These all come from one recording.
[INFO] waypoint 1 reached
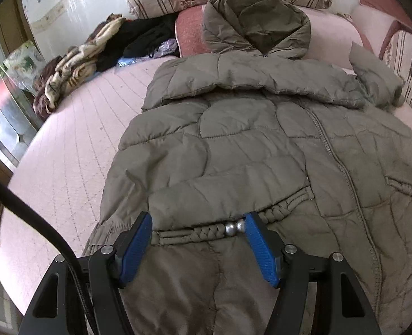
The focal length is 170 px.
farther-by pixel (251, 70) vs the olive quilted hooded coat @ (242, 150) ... 6.1 cm
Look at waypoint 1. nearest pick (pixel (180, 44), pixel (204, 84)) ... Pixel (204, 84)
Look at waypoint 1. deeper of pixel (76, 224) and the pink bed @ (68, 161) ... The pink bed @ (68, 161)
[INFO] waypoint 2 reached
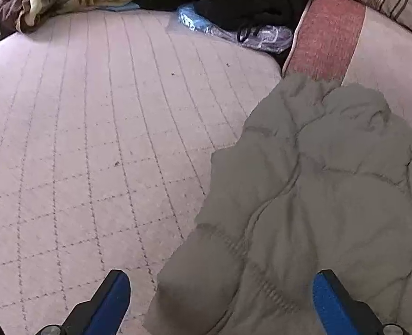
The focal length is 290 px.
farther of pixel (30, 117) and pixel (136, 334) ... Pixel (30, 117)
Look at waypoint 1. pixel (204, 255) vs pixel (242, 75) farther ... Pixel (242, 75)
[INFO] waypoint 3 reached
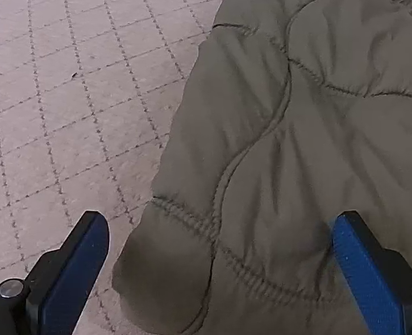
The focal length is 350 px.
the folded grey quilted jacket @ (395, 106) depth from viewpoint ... 13.5 cm
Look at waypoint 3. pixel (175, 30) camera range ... 26.5 cm
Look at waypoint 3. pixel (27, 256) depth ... 17.9 cm
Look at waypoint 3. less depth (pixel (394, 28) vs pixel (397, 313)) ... Pixel (397, 313)
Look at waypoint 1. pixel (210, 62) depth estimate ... 25.0 cm
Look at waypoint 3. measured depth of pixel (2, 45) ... 24.1 cm
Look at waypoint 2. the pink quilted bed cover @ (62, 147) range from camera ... 27.1 cm
